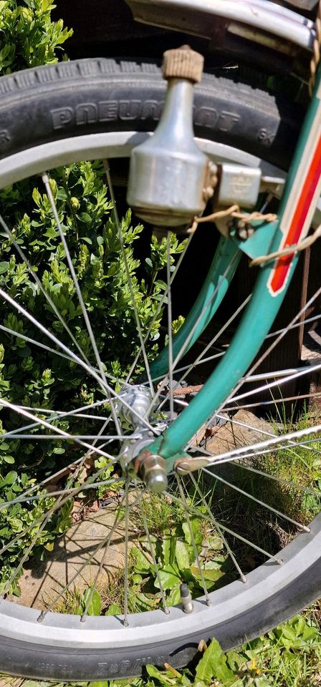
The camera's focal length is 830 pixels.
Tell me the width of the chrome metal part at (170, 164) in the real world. About 4.2 centimetres across.
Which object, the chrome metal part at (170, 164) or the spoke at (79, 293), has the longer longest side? I think the spoke.
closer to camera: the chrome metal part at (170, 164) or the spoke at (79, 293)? The chrome metal part sits closer.
